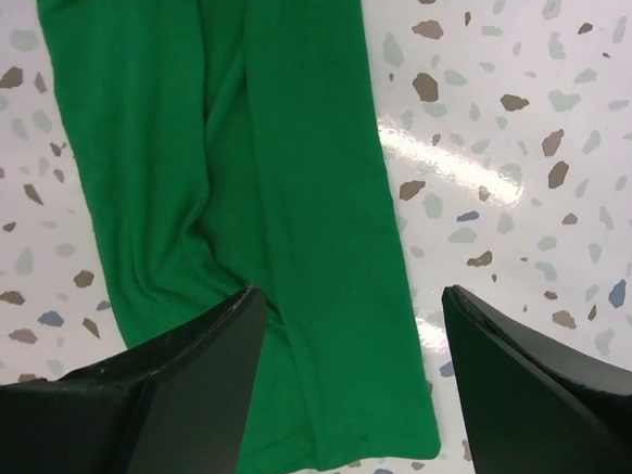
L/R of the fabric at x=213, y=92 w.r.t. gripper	left
